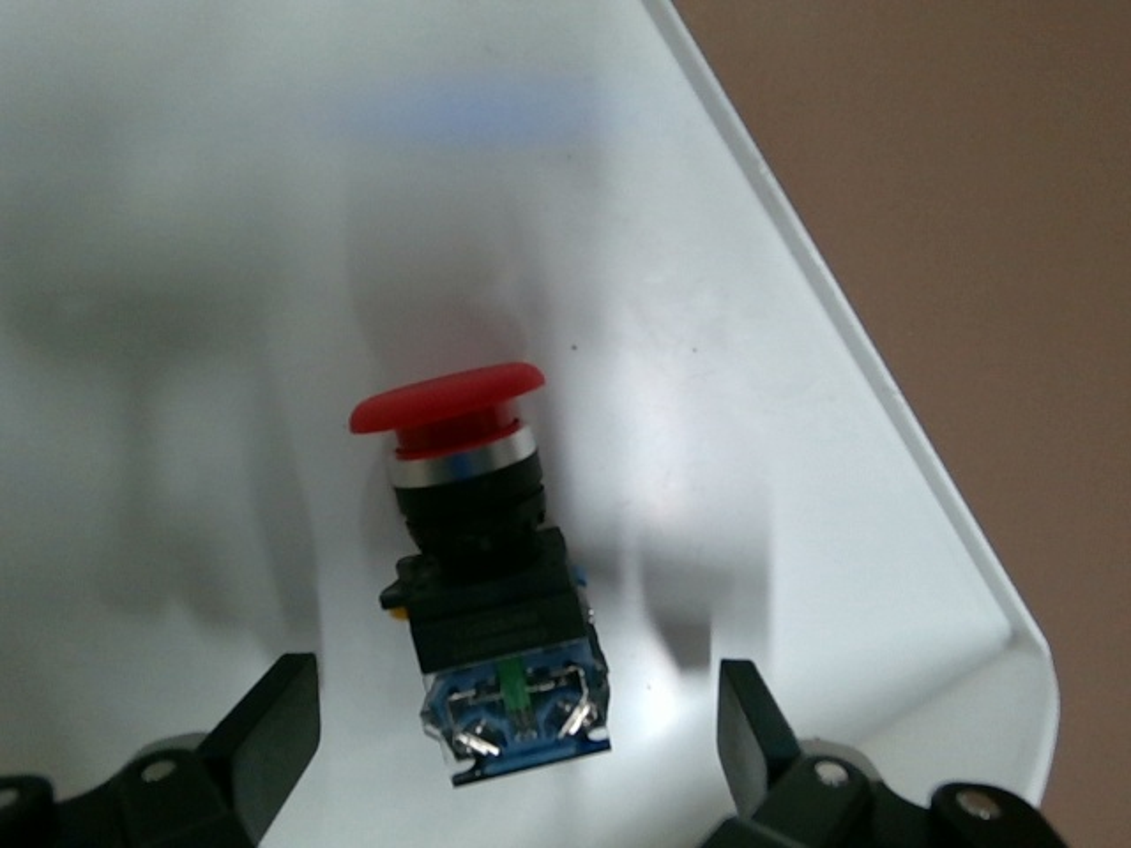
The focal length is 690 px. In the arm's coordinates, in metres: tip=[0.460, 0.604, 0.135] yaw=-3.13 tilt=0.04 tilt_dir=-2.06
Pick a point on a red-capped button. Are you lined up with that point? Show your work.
Red-capped button: at (470, 567)
Going straight down, the gripper lands at: (524, 675)
Gap right in the image ≈ -0.009 m
Gap up in the image ≈ 0.033 m
Image right, in the arm's axes = (cos(yaw), sin(yaw)) = (cos(-3.13), sin(-3.13)) = (-1.000, -0.012)
Image up, in the arm's axes = (-sin(yaw), cos(yaw)) = (0.012, -1.000)
Move = gap right * image right + gap up * image up = -0.009 * (-1.000, -0.012) + 0.033 * (0.012, -1.000) = (0.009, -0.033) m
New position = tip + move = (0.460, 0.604) + (0.009, -0.033) = (0.469, 0.571) m
Length of the move = sqrt(0.009^2 + (-0.033)^2) = 0.034 m
Lined up (within 0.02 m)? 0.034 >= 0.02, so no
